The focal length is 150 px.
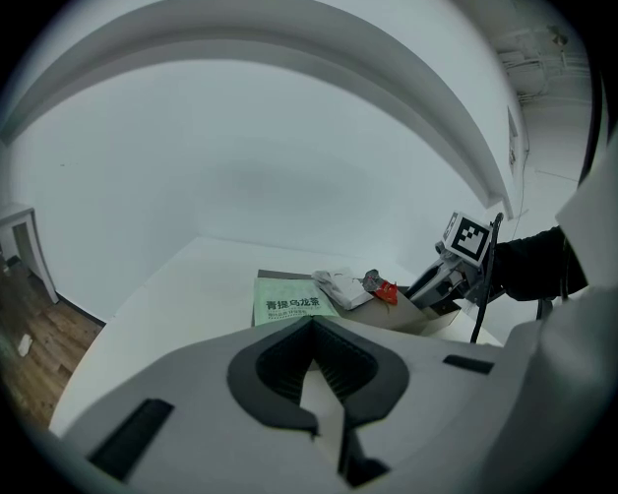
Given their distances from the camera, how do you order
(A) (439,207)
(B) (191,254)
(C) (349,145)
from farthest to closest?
(A) (439,207) > (C) (349,145) > (B) (191,254)

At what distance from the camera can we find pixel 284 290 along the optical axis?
16.9 cm

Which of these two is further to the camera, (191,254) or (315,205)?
(315,205)

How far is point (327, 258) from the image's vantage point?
48.1 cm

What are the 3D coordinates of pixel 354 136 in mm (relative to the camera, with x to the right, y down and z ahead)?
(145, -354, 396)

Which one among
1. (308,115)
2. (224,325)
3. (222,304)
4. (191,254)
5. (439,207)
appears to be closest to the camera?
(224,325)

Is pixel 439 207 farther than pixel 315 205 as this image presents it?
Yes

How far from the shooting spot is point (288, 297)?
0.158 metres

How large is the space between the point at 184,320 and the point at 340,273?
0.230 metres

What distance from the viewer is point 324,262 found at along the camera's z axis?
0.449 meters

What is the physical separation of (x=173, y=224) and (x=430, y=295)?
67.2 cm

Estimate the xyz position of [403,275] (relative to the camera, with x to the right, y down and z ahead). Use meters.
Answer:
(0.367, 0.110, 0.512)

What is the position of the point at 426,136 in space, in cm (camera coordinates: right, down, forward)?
(49.8, -47.0, 43.8)

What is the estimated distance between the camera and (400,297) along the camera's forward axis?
0.222 metres

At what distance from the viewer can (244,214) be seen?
1.365ft

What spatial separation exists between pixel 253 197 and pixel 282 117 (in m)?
0.247

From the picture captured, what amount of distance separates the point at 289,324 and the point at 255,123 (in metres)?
0.478

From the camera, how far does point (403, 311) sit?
0.188 m

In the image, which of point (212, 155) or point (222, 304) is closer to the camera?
point (222, 304)

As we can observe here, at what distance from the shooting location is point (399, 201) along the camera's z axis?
51.9cm

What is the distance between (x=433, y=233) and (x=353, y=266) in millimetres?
544

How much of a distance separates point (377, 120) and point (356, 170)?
8.07 inches

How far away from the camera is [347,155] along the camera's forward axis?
0.417 meters
